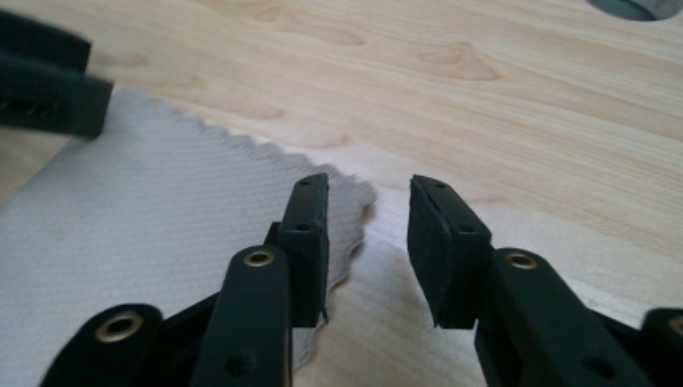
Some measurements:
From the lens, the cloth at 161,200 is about 13.9 cm away.
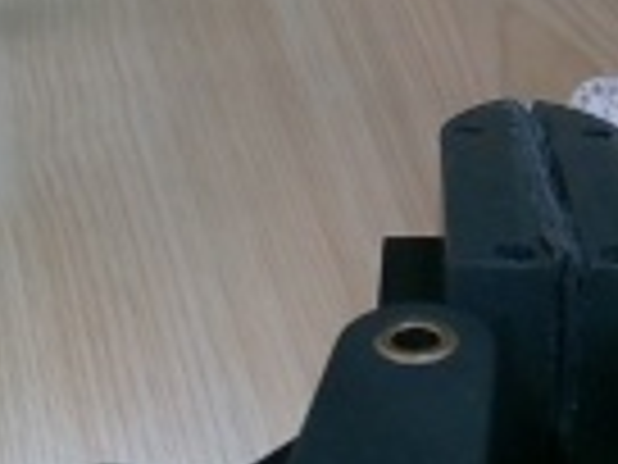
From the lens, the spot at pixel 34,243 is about 19.1 cm away.
